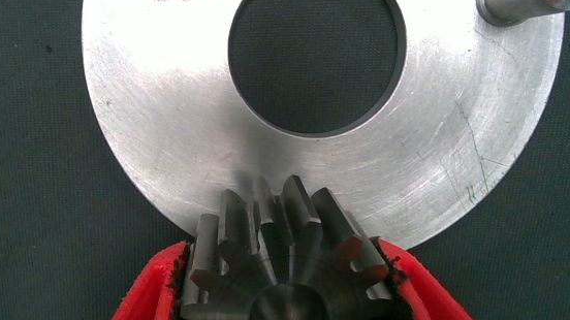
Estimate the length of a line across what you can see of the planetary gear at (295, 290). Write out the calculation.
Real span ≈ 4.0 cm
Opposite edges: (186, 272), (389, 306)
Apparent span = √((389 − 186)² + (306 − 272)²) = 206 px
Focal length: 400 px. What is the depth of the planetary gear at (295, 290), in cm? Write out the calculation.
Distance = focal length × real span ÷ apparent span = 400 × 4.0 ÷ 206 = 7.8 cm
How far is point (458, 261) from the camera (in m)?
0.133
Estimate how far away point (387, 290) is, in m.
0.077
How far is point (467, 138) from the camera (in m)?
0.120
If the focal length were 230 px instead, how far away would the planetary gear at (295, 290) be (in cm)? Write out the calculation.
Distance = focal length × real span ÷ apparent span = 230 × 4.0 ÷ 206 = 4.5 cm
